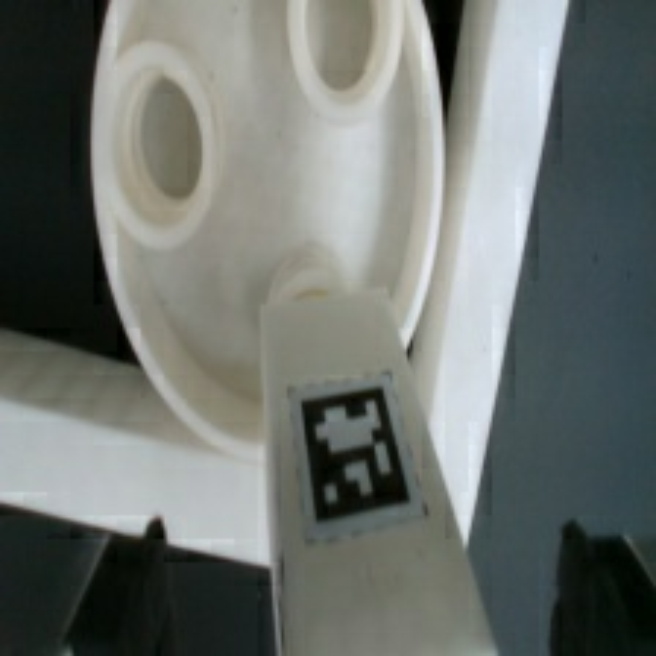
Which of the spot at pixel (121, 344) and the spot at pixel (499, 133) is at the greater distance from the camera?
Answer: spot at pixel (121, 344)
Tell me the distance from the viewpoint to the spot at pixel (45, 180). [cm] Just the number.
Answer: 15.8
Estimate, in the real 3D scene, the distance from the spot at pixel (45, 259) to the spot at pixel (408, 33). [cm] Just the number.
Answer: 13.0
Let me know the depth of the spot at pixel (408, 33). [cm] Just the number.
Answer: 13.9
Tell me: the spot at pixel (352, 183) or the spot at pixel (604, 446), which is nearer the camera?
Answer: spot at pixel (352, 183)
Taking depth into account, what's the distance between the spot at pixel (499, 133) and the spot at pixel (45, 180), in cm? Just the number.
Answer: 14.8
Where along the depth axis is the spot at pixel (45, 259), counting from the camera, in cm? Just the number.
Answer: 16.2
how far is it the spot at pixel (352, 183) to the spot at pixel (121, 344)
[cm] Just the number.
Answer: 9.0
